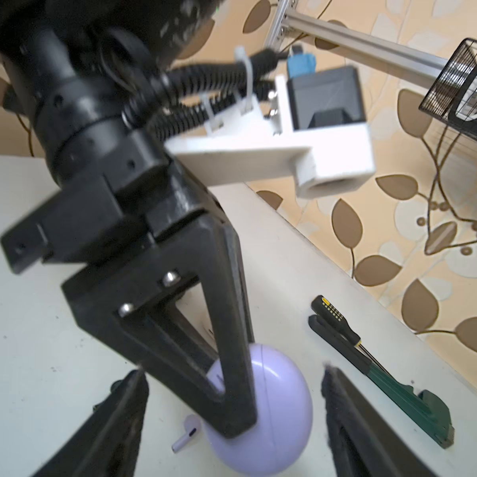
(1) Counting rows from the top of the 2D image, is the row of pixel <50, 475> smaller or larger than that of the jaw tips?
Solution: larger
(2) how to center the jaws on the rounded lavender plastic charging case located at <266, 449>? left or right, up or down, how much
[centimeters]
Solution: right by 1.4; down by 3.4
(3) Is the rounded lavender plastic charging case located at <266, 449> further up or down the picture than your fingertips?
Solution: down
